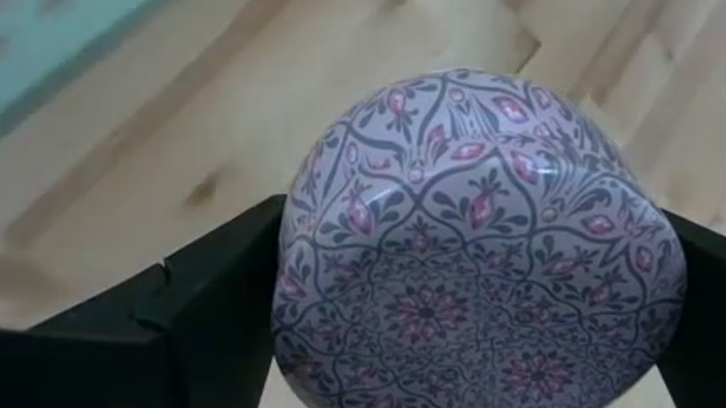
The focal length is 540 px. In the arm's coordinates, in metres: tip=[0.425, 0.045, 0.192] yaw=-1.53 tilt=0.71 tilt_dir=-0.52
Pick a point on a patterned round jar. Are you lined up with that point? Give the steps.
Patterned round jar: at (479, 298)
Where the gripper would land if lowered straight down: (457, 219)
Error right in the picture ≈ -0.013 m (measured in the arm's xy plane; from this camera angle, the point appears right of the landing spot)
Error up in the picture ≈ -0.013 m
Picture right, in the arm's axes = (cos(yaw), sin(yaw)) = (cos(-1.53), sin(-1.53)) = (0.041, -0.999)
Picture up, in the arm's axes = (-sin(yaw), cos(yaw)) = (0.999, 0.041)
Move = error right * picture right + error up * picture up = -0.013 * (0.041, -0.999) + (-0.013) * (0.999, 0.041) = (-0.014, 0.012) m
Target = tip + move = (0.425, 0.045) + (-0.014, 0.012) = (0.411, 0.057) m
Length of the move = sqrt((-0.014)^2 + 0.012^2) = 0.018 m
Lined up (within 0.02 m)? 0.018 < 0.02, so yes
